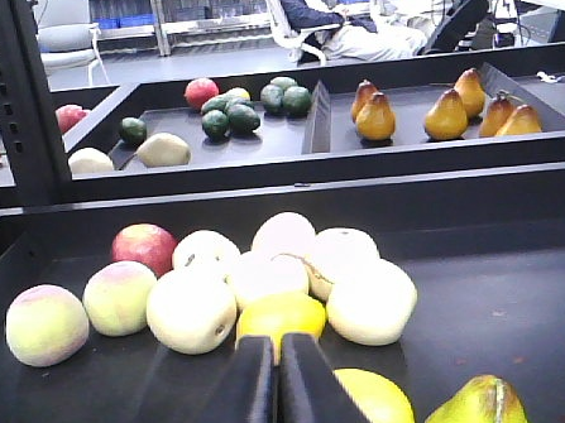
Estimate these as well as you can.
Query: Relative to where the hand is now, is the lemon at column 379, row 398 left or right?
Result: right
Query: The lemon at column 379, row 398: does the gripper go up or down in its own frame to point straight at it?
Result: down
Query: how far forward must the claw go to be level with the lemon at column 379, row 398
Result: 26.4cm
